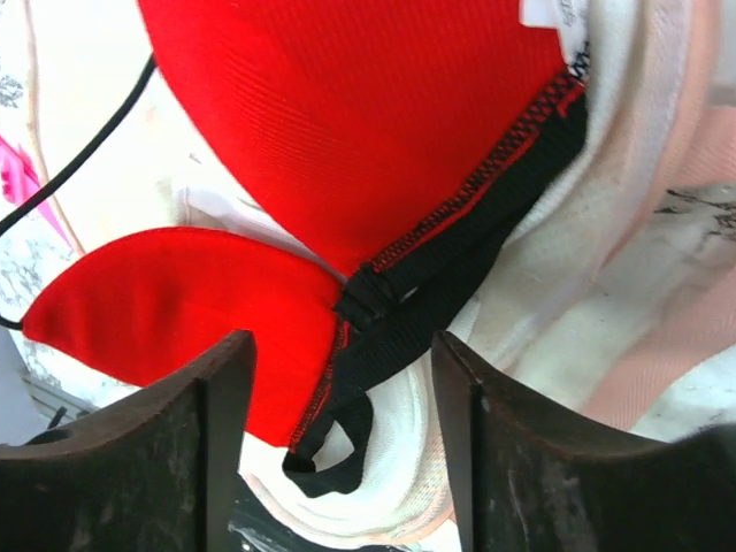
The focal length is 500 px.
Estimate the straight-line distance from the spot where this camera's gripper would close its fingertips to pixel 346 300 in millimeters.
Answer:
40

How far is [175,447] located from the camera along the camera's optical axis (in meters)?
0.083

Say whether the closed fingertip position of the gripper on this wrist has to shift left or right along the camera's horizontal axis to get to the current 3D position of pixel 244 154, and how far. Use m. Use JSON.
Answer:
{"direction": "left", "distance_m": 0.029}

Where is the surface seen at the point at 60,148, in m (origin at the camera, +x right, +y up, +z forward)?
(-0.210, 0.087, 0.336)

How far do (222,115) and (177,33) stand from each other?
23mm

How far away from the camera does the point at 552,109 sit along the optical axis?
0.385 ft

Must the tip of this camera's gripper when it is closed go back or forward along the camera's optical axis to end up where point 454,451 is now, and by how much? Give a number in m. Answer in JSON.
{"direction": "back", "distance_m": 0.033}

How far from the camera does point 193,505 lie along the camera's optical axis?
92mm

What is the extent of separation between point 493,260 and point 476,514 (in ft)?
0.256

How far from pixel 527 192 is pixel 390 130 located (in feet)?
0.131

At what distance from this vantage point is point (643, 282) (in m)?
0.144

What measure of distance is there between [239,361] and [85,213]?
286 mm

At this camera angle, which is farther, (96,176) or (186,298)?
(96,176)

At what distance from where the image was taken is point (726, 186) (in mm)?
123

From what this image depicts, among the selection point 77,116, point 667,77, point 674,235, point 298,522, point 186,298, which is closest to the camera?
point 667,77

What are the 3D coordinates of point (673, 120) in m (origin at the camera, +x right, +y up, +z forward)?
(0.066, 0.034, 0.108)

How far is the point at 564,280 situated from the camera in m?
0.157

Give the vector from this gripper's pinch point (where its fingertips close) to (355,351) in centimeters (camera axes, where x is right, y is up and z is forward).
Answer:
(0.4, -0.8, 3.4)

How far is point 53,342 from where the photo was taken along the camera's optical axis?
202 mm

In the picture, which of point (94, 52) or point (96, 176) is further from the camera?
point (96, 176)

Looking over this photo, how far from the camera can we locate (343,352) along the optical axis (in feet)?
0.616

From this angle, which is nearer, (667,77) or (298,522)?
(667,77)

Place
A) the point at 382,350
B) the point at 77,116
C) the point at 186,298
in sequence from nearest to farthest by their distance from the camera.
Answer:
the point at 382,350 → the point at 186,298 → the point at 77,116

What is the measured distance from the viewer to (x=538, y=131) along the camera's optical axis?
12.2cm

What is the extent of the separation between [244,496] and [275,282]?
0.791 feet

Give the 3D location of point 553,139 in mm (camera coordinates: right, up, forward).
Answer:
(45, 33, 122)

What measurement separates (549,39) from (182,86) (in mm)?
102
